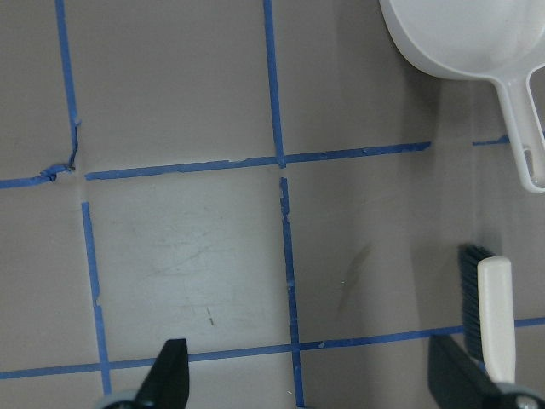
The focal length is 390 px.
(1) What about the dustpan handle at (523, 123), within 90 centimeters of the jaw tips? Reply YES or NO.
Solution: YES.
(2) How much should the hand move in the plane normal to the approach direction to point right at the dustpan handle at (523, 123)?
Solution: 24.5 centimeters to the right / 11.4 centimeters up.
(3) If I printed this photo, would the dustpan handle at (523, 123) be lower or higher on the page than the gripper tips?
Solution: Higher.
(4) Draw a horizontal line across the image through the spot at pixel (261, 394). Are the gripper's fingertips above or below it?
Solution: Above.
